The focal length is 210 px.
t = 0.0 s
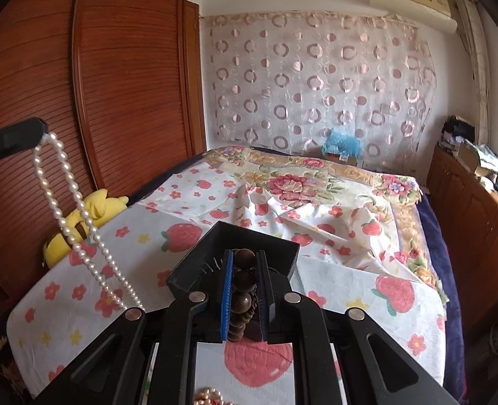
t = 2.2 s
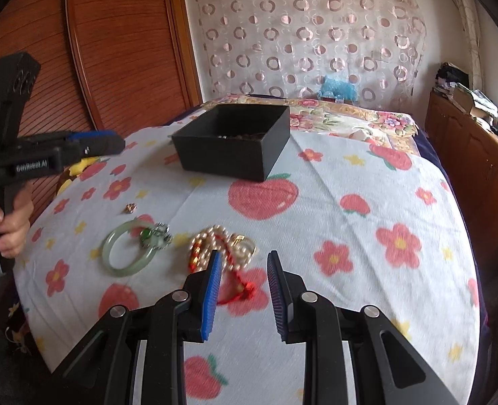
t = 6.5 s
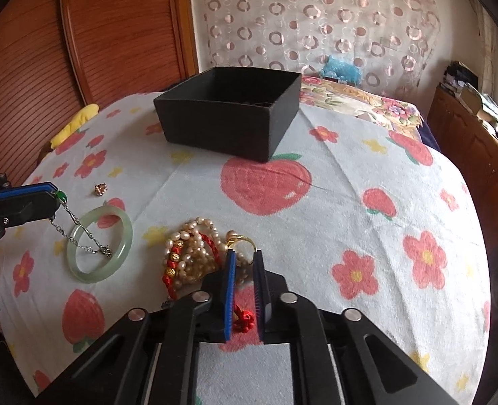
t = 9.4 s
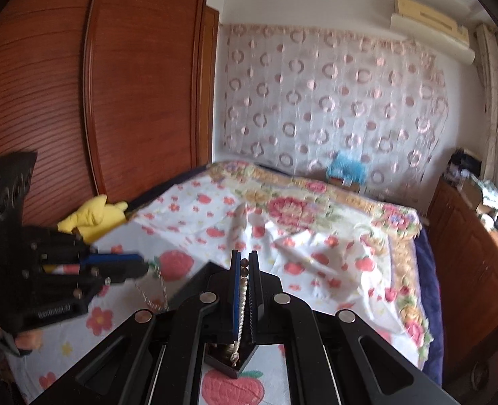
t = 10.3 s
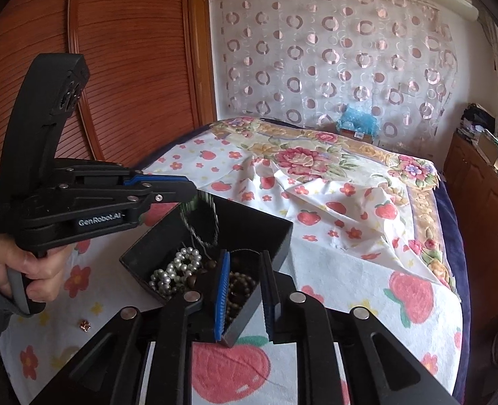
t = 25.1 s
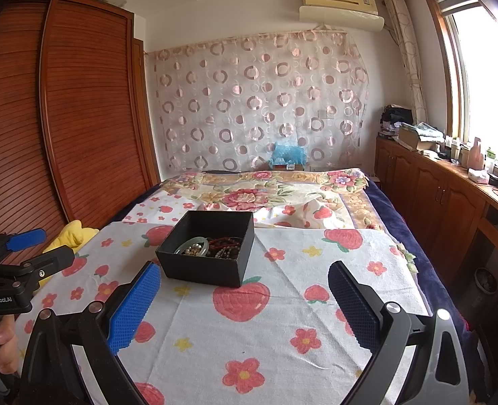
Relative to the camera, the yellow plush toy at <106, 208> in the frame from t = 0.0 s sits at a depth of 22.8 in.
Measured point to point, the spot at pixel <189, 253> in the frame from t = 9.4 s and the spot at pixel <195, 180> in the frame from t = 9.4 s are 32.6 in apart.
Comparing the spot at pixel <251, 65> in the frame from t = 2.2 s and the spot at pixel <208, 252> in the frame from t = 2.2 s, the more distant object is the spot at pixel <251, 65> in the frame from t = 2.2 s.
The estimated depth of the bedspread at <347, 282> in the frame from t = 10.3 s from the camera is 8.0 in.
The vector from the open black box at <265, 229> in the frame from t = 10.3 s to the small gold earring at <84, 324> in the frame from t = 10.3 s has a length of 9.7 in.
